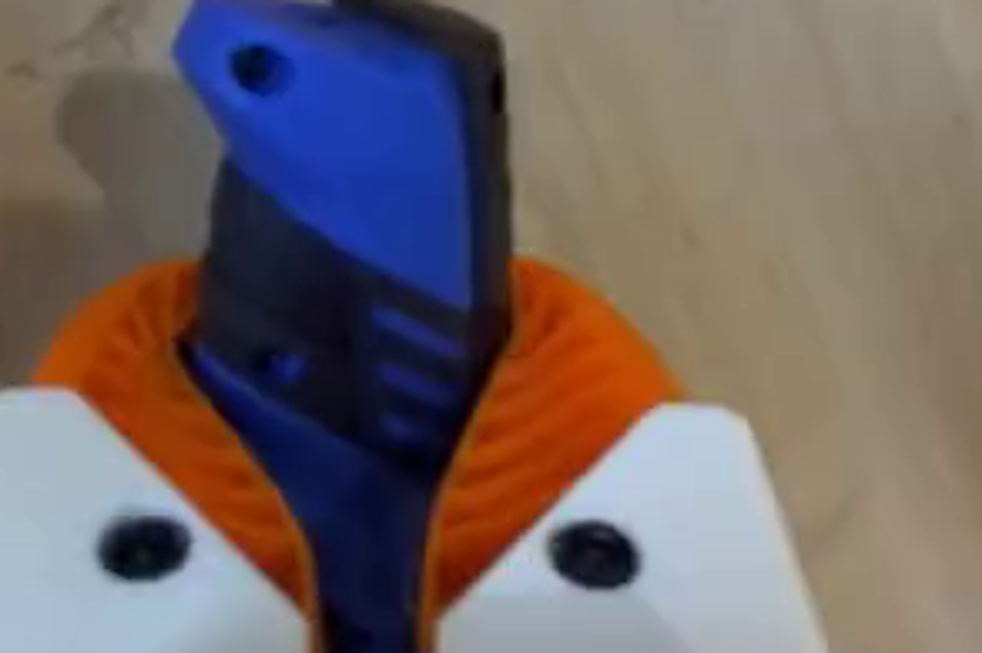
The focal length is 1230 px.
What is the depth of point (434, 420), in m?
0.176
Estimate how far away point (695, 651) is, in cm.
12.9
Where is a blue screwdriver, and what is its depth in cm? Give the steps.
Location: (353, 286)
Opposite edges: (192, 328), (507, 324)
Apparent size = √((507 - 192)² + (328 - 324)²) = 315 px
Real size ≈ 4.5 cm
Distance = focal length · real size / apparent size = 1230 · 4.5 / 315 = 17.6 cm
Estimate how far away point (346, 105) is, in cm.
16.4
